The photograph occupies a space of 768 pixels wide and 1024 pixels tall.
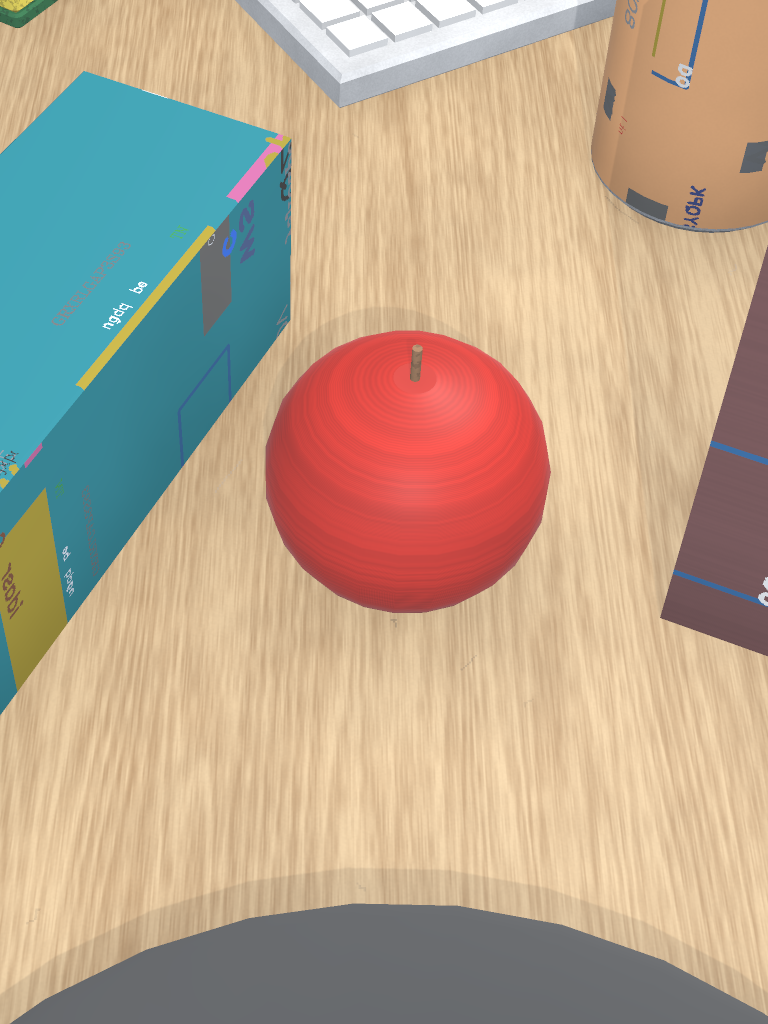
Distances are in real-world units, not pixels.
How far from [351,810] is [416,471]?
85 mm

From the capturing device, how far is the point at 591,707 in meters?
0.429

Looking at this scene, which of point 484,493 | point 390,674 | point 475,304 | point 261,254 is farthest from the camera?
point 475,304

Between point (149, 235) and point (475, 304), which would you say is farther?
point (475, 304)

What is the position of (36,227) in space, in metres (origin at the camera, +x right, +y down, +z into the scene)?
(-0.091, -0.074, 0.434)

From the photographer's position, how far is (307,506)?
0.408 m

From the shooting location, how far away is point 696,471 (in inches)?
19.09

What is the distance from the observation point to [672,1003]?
361 millimetres

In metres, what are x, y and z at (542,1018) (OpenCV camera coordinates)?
(0.034, 0.110, 0.360)

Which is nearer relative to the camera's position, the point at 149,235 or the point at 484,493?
the point at 484,493

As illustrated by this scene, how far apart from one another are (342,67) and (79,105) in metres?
0.141

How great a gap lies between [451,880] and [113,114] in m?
0.231

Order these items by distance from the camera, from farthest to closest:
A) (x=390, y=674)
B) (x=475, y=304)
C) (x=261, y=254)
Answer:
(x=475, y=304)
(x=261, y=254)
(x=390, y=674)

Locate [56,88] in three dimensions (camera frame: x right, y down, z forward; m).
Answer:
(-0.116, -0.150, 0.590)

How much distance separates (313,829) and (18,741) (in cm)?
7.8

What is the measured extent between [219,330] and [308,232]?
0.093 meters

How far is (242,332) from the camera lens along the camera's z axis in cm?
48.2

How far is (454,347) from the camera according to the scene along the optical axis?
420 millimetres

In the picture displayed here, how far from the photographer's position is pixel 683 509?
47.5cm

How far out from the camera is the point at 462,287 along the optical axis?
53.2 centimetres

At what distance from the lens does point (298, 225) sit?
0.548 m

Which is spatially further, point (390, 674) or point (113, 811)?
point (390, 674)

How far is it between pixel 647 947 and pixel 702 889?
0.070 feet
